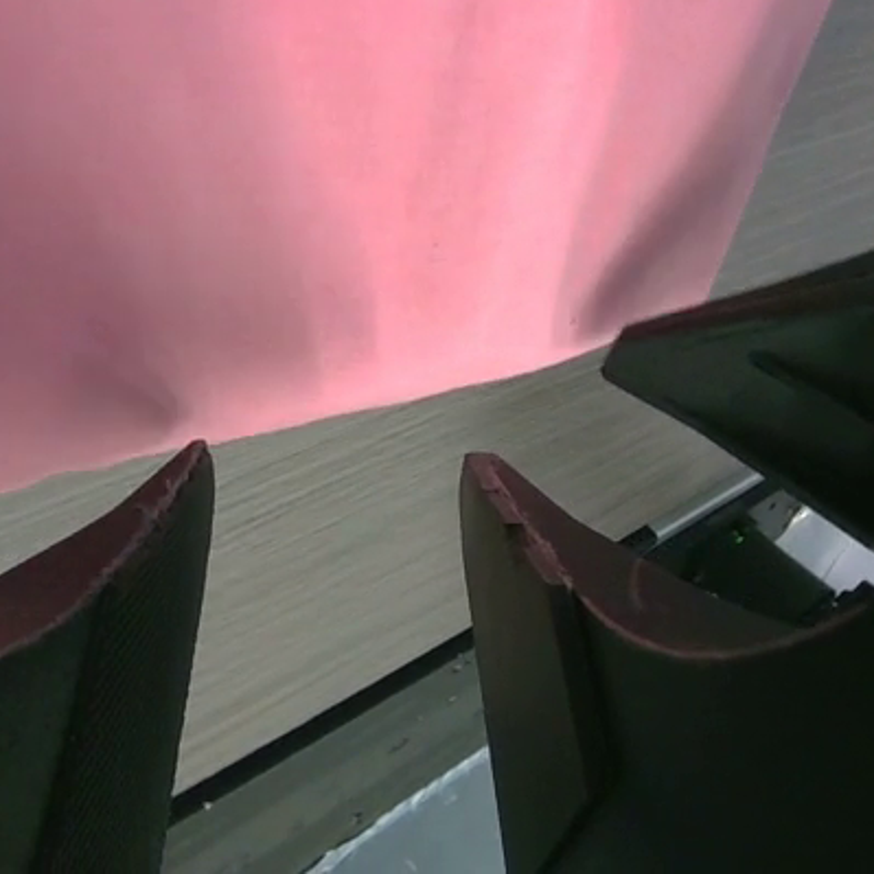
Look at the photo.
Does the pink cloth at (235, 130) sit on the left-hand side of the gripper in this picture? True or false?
true
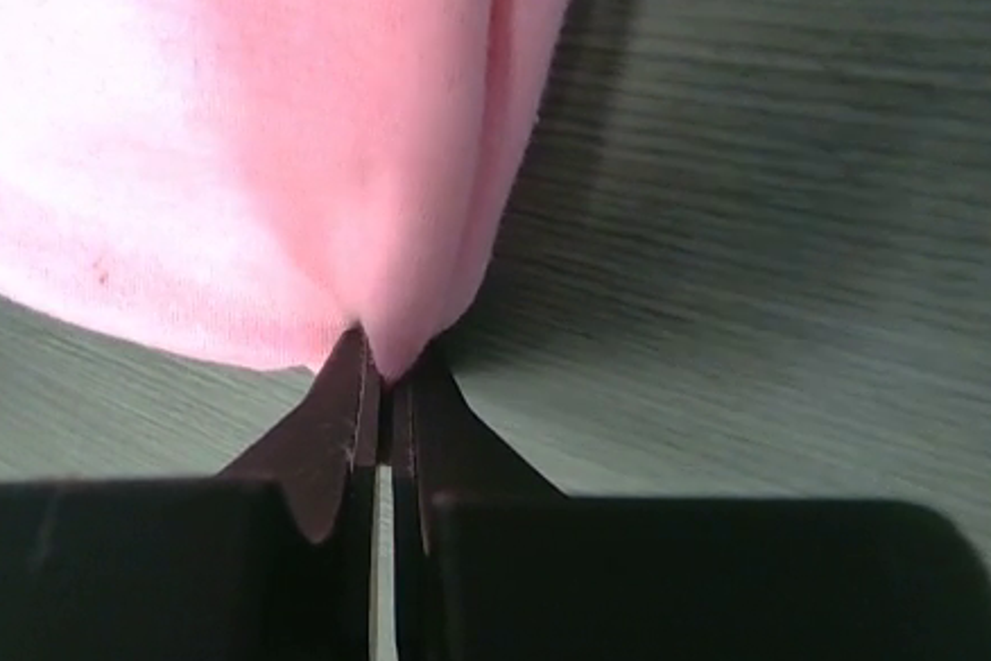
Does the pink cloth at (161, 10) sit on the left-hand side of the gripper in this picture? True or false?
true
